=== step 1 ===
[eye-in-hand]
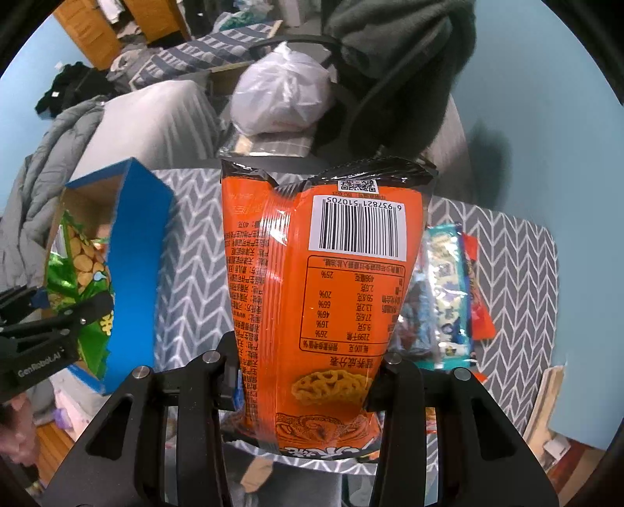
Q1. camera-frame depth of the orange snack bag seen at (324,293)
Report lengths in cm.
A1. 7.1 centimetres.

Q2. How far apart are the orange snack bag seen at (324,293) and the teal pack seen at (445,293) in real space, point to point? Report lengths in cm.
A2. 21.2 centimetres.

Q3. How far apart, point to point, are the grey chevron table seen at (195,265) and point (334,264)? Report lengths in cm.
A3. 30.0 centimetres.

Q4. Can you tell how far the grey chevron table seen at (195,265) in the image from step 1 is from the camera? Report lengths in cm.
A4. 32.3 centimetres.

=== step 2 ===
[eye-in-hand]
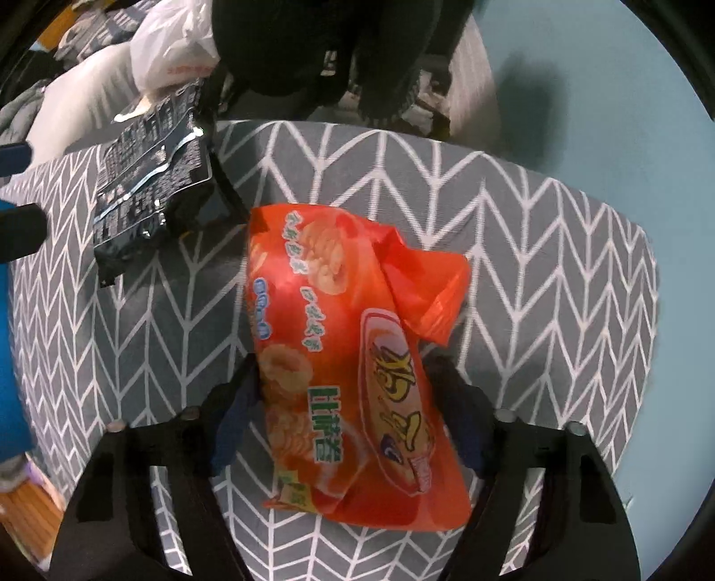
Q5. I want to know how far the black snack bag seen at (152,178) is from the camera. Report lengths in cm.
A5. 9.7 centimetres.

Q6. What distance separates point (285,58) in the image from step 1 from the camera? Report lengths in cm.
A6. 48.1 centimetres.

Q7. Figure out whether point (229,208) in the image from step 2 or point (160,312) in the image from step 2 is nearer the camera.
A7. Point (229,208) in the image from step 2.

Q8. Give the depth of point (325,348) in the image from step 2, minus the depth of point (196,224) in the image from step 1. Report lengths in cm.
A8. -24.5 centimetres.

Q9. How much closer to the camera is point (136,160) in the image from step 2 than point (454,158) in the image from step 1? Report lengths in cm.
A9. 60.3 centimetres.

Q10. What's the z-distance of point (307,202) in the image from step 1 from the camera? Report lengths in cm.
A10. 7.9 centimetres.

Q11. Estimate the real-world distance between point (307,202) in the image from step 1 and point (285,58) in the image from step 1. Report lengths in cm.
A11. 63.9 centimetres.

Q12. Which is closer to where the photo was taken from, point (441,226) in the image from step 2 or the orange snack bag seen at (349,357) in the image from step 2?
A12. The orange snack bag seen at (349,357) in the image from step 2.

